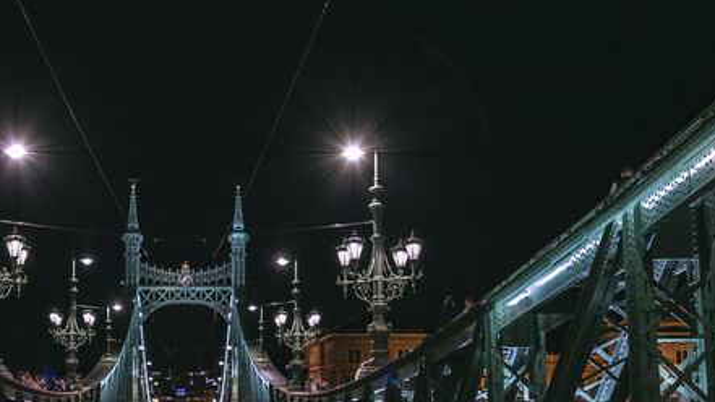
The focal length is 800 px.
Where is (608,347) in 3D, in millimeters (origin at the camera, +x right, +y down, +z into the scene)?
(4352, 2683, 15148)

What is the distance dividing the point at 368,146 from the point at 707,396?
55.1 ft

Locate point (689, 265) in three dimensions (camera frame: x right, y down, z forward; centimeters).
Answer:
(388, 84, 1056)

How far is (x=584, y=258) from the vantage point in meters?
12.0

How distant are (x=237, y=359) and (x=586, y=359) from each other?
56.7m

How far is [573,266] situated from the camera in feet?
40.8

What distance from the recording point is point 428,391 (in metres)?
19.6

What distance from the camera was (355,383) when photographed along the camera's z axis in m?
27.0

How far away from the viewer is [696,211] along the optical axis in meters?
9.77

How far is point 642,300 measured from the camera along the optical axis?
31.9ft

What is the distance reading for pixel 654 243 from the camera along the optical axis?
10019 mm

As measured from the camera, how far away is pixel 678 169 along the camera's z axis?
30.8 feet

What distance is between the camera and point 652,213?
1003 centimetres

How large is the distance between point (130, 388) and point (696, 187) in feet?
212

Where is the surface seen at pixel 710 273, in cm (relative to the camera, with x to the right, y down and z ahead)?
(377, 86, 965)
